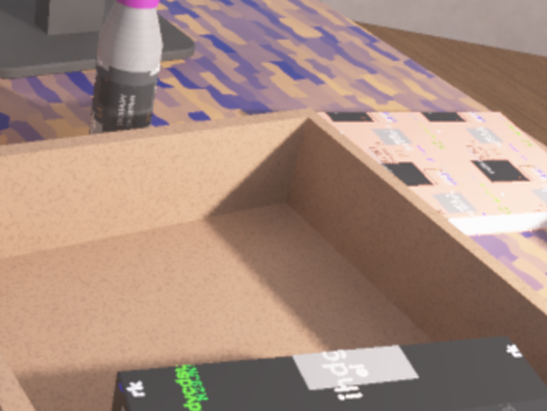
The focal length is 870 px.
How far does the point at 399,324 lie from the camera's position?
0.56 meters

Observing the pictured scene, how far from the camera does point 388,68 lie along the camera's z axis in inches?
36.87

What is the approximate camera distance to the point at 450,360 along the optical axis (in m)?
0.42

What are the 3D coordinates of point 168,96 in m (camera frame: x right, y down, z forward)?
(-0.091, -0.094, 0.768)

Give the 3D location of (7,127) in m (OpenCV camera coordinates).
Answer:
(-0.201, -0.058, 0.665)

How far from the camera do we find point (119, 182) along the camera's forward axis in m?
0.55

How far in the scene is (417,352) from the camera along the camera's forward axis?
0.42 m

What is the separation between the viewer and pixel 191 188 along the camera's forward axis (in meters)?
0.59

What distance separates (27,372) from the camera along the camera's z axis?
0.46 meters

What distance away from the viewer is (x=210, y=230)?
601 millimetres

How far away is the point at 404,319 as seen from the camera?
0.56 metres

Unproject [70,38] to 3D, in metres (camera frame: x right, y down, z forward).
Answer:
(-0.183, -0.149, 0.798)
